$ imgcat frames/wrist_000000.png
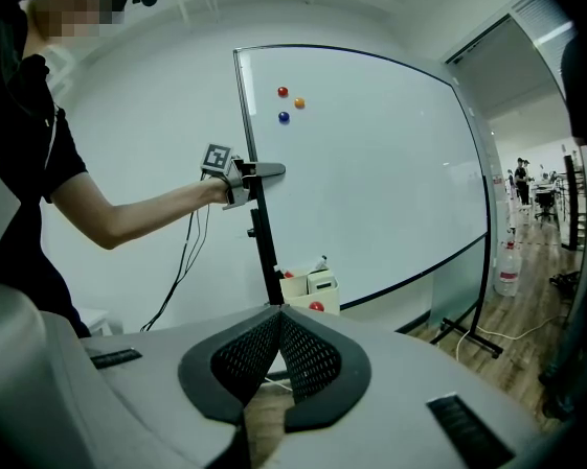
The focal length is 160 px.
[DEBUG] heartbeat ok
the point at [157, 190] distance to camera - 707 mm
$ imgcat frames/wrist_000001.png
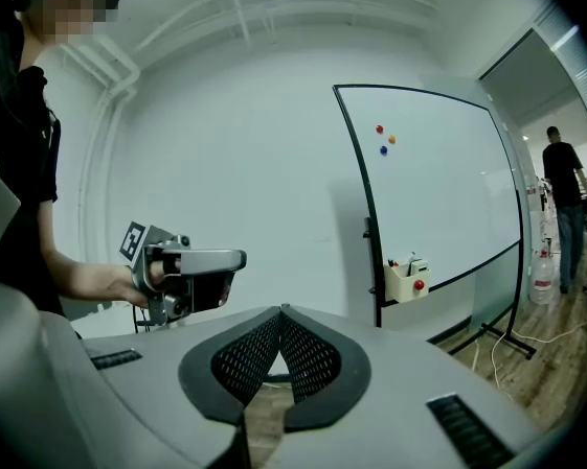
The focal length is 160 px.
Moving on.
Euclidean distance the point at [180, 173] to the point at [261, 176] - 640 mm
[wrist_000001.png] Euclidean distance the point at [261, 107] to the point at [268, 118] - 140 mm
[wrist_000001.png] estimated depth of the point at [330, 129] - 950 mm
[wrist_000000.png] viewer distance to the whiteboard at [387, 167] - 419 mm
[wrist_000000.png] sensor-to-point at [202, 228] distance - 759 mm
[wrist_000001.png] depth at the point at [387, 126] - 473 mm
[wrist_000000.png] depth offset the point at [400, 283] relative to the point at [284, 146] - 95 mm
